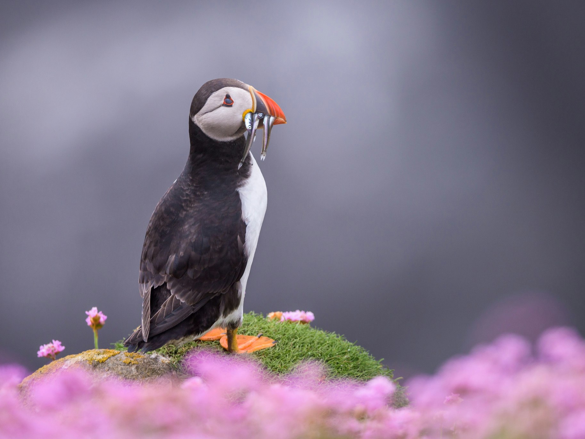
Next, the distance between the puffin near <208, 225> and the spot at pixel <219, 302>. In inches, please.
around 2.3 inches

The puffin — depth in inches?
around 20.1 inches

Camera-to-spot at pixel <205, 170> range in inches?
around 21.0 inches

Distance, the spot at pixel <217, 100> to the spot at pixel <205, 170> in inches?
around 2.3 inches

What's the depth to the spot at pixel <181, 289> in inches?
around 19.7 inches

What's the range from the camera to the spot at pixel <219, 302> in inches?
around 20.3 inches

